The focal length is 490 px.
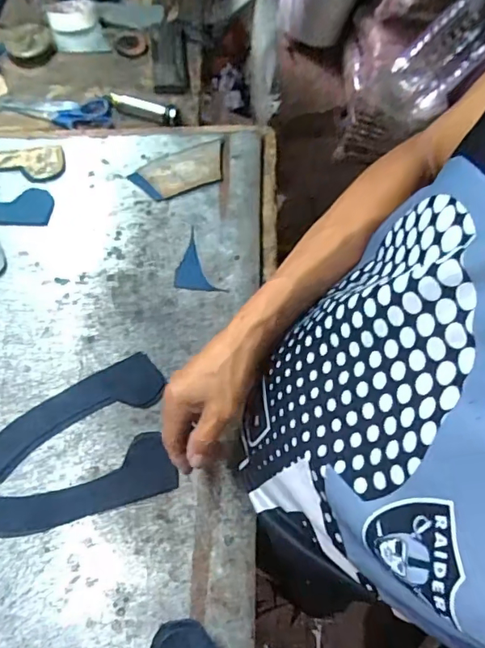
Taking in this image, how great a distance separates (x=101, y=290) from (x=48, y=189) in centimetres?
18.0

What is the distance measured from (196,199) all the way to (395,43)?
1527 mm

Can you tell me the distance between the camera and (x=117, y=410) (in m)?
0.53

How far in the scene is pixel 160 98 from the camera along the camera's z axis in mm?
772

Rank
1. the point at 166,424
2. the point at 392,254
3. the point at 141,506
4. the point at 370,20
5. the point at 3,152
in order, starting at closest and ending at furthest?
the point at 392,254, the point at 166,424, the point at 141,506, the point at 3,152, the point at 370,20

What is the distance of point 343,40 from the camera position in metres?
2.27

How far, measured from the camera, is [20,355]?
21.84 inches

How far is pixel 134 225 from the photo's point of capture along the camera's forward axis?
64.2cm

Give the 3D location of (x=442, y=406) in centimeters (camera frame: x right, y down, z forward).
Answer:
(10.0, 4.4, 25.6)

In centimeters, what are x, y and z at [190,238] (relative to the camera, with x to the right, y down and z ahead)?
(-7.2, -10.3, 63.1)

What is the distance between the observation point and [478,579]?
8.68 inches

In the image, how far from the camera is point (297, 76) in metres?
2.08

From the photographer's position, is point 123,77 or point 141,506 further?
point 123,77

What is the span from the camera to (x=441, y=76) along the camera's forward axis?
5.602ft

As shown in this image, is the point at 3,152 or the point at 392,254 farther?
the point at 3,152

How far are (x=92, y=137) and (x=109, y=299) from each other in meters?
0.27

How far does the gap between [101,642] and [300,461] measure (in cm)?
26.9

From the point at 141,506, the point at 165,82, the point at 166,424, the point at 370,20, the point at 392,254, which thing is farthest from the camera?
the point at 370,20

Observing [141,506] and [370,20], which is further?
[370,20]

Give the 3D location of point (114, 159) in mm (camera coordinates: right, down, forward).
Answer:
(-185, -223, 693)

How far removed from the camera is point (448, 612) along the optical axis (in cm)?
22.9

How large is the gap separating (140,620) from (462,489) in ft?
1.14

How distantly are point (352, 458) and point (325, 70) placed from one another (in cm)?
221.7
